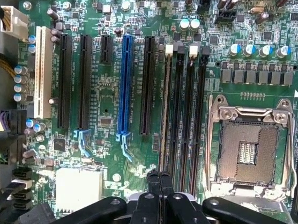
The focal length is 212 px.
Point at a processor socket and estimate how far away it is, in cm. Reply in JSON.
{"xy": [250, 149], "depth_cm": 19.3}
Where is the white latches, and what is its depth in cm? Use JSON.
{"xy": [193, 50], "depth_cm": 17.5}
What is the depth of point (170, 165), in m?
0.201
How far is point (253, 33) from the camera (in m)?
0.187
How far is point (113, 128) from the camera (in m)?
0.208
